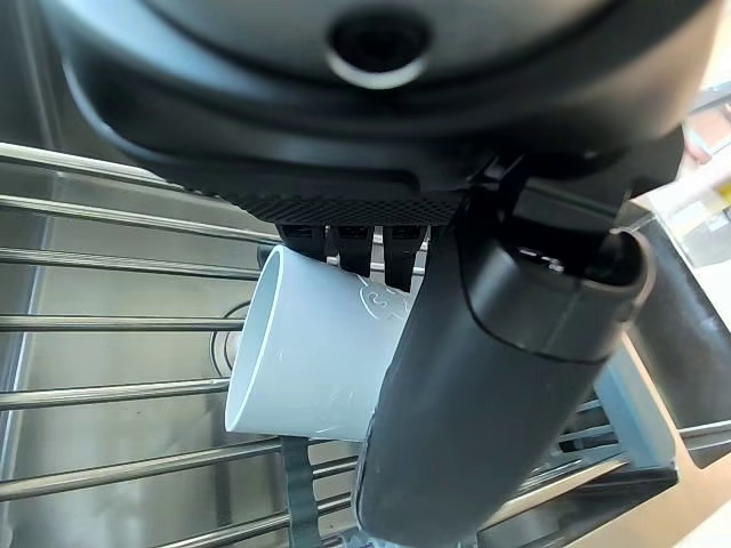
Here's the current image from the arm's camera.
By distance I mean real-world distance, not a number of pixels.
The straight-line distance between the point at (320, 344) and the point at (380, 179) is 6 cm.
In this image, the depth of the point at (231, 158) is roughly 5 cm.
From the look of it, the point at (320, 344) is 10 cm from the camera.
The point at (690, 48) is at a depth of 4 cm.
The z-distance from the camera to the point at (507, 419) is 7 cm.
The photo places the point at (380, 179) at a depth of 6 cm.
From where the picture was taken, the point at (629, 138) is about 5 cm away.
